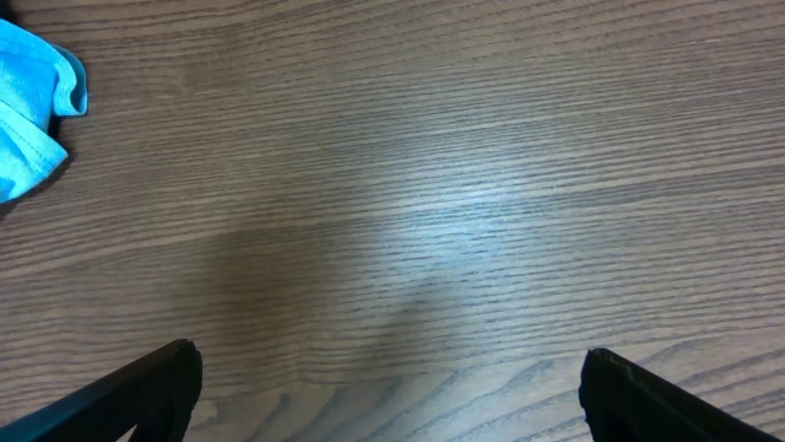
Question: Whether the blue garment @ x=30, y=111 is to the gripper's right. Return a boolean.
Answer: False

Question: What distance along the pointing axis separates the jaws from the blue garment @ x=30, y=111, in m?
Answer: 0.133 m

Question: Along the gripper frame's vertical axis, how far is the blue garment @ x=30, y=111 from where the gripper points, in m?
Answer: 0.035 m up

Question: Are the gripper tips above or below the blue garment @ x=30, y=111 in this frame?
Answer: Below

